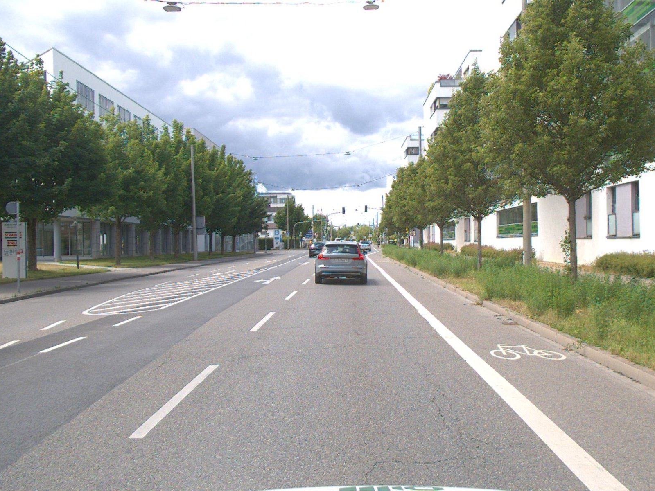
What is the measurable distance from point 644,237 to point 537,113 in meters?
15.5

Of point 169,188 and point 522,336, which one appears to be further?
point 169,188

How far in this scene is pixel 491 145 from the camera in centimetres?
1525

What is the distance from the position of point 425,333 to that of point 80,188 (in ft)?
87.5

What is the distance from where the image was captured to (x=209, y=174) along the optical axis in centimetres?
6230

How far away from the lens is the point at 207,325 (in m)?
12.0

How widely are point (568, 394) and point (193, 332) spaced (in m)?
6.43

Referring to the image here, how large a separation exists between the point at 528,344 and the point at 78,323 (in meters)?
8.75

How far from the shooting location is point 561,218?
37.5 m

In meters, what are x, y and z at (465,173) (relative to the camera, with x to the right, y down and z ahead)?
(5.25, -2.63, 24.95)

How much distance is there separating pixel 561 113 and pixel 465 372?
8.18 metres

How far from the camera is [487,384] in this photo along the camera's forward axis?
697 centimetres

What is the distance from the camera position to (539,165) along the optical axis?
14409mm

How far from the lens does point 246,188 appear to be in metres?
78.2

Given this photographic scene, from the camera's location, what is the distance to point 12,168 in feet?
83.1

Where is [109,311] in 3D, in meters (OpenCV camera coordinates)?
(-5.03, 1.45, 15.55)

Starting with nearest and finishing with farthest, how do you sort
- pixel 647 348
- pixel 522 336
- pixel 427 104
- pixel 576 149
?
pixel 647 348
pixel 522 336
pixel 576 149
pixel 427 104

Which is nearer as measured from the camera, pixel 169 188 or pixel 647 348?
pixel 647 348

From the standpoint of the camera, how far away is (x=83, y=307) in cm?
1722

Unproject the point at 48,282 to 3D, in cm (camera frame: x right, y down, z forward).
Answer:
(-1167, 147, 2826)

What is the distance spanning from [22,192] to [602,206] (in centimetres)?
2716

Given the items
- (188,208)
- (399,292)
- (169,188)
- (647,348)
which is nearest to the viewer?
(647,348)

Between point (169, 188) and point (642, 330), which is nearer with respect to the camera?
point (642, 330)
